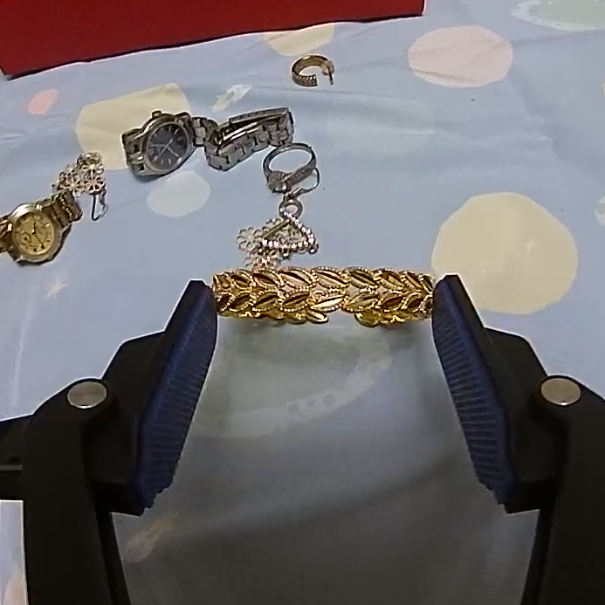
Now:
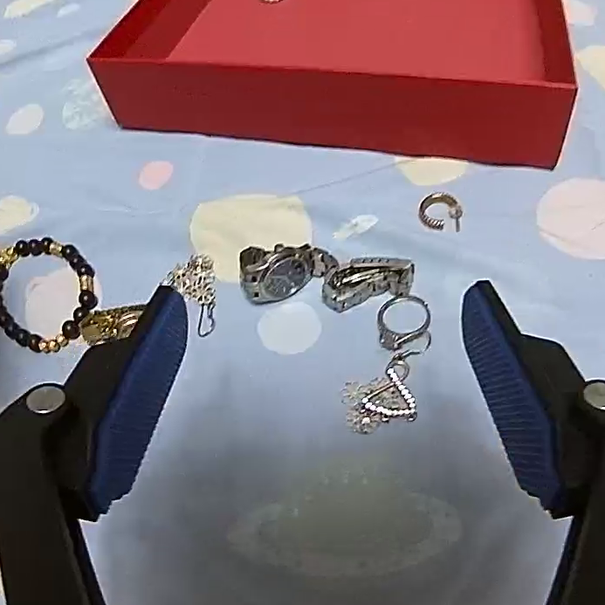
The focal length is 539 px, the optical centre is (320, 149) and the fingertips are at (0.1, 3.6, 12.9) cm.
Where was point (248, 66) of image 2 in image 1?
out of view
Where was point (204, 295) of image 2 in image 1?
[94, 184]
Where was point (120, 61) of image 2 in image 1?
out of view
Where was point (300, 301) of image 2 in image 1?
[187, 170]
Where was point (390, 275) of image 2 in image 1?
[269, 124]
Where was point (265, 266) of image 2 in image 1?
[144, 133]
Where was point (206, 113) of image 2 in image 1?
[83, 41]
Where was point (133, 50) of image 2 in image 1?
[11, 0]
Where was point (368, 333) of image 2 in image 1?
[257, 183]
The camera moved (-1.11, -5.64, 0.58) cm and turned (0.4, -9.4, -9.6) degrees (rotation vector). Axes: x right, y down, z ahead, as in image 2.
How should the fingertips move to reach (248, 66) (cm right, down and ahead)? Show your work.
Same point in image 1: out of view, so can't triangulate
Depth ≈ 23.5 cm
Right of the camera = (x − centre x) × depth ÷ focal length = (248 − 320) × 23.5 ÷ 539 = -3.1 cm
Down from the camera = (y − centre y) × depth ÷ focal length = (66 − 149) × 23.5 ÷ 539 = -3.6 cm
From the fingertips = (right, down, depth) − fingertips = (-3.1, -3.6, 23.5) − (0.1, 3.6, 12.9) = (-3.2, -7.2, 10.6) cm
Between the fingers? no
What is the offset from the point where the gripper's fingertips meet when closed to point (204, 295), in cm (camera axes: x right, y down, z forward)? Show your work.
Same point in image 1: (94, 184)
Lens distortion: large, but it mostly cancels out here
Corrected for the turn = (94, 184) rotated by (-0.4, 9.4, 9.6) degrees = (189, 157)
Shift in y = 157 − 295 = -138 px
Pixels from centre = 157 − 149 = 8 px
Depth = (focal length × move down − pixels from centre × move ahead) ÷ shift = (539 × (-5.64) − 8 × 0.58) ÷ (-138) = (-3039.96 − 4.64) ÷ (-138) = -3044.6 ÷ (-138) = 22.1 cm
Right of the camera ≈ -4.9 cm
Down from the camera ≈ 6.2 cm
From the fingertips = (right, down, depth) − fingertips = (-4.9, 6.2, 22.1) − (0.1, 3.6, 12.9) = (-5.0, 2.6, 9.2) cm
Between the fingers? no
